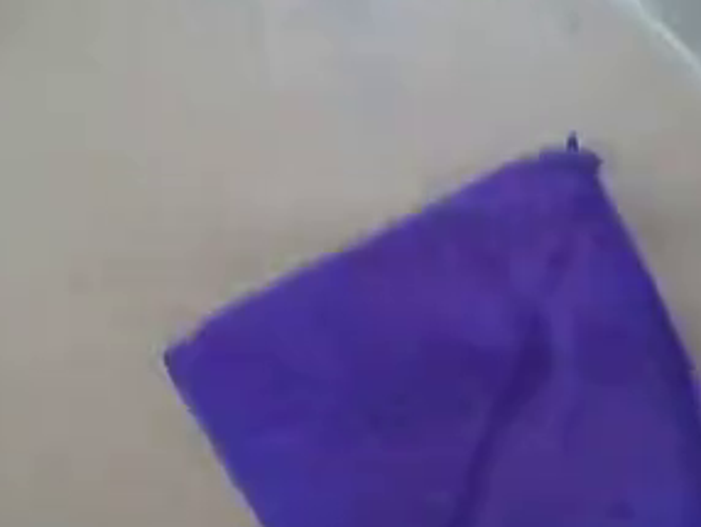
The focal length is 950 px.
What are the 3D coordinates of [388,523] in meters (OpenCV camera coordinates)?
(0.024, 0.162, 0.590)

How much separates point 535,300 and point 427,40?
0.16 metres

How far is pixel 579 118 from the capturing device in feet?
1.74

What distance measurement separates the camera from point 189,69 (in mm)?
546

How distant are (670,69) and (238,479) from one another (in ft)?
1.16

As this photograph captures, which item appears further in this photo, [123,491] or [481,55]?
[123,491]

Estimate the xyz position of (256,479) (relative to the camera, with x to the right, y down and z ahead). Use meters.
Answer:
(-0.058, 0.134, 0.593)

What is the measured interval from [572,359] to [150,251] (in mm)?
259

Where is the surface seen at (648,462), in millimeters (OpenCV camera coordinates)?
(181, 121, 568)

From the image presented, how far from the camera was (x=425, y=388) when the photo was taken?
57.1 cm

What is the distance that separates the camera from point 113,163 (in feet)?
1.84

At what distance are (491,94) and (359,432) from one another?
0.713 feet

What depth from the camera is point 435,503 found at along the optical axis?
1.920 feet

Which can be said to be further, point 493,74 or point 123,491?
point 123,491

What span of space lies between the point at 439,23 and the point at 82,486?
360 mm

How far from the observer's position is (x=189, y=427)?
590mm

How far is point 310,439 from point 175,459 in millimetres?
86

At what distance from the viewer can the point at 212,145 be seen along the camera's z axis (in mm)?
554

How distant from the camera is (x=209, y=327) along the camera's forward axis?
22.65 inches

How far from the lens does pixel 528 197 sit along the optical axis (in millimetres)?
540
